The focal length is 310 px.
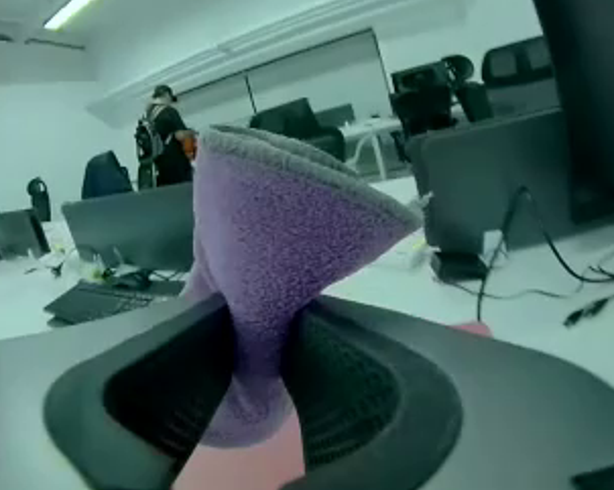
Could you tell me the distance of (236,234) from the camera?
0.298ft

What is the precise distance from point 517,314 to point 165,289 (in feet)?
2.384

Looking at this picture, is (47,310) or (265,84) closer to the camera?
(47,310)

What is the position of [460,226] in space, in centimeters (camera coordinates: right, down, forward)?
(29.4, -2.3, 58.1)

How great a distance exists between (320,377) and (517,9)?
2.664 meters

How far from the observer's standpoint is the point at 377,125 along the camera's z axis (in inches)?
115.75

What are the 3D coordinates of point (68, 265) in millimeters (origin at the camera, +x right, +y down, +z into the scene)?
(-917, 139, 1034)

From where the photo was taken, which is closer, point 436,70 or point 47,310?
point 47,310

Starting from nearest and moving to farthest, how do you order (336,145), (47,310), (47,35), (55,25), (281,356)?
1. (281,356)
2. (47,310)
3. (336,145)
4. (55,25)
5. (47,35)

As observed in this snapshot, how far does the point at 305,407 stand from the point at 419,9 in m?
3.763

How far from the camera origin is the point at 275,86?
357.2 cm

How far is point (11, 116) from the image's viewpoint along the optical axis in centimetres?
271.8

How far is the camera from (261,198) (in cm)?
8.5

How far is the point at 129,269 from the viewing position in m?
0.912

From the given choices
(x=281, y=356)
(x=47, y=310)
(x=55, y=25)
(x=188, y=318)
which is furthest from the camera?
(x=55, y=25)

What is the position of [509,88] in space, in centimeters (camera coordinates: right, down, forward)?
(94.7, -63.1, 116.5)

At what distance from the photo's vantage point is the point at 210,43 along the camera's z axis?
2894 mm

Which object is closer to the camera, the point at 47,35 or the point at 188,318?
the point at 188,318

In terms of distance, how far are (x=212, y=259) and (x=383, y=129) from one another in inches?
118.18

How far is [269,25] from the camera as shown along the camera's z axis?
260.6 centimetres

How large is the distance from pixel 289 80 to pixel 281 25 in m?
0.862

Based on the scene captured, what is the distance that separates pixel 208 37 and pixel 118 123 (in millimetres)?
2320

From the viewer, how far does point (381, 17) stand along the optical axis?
275.4cm
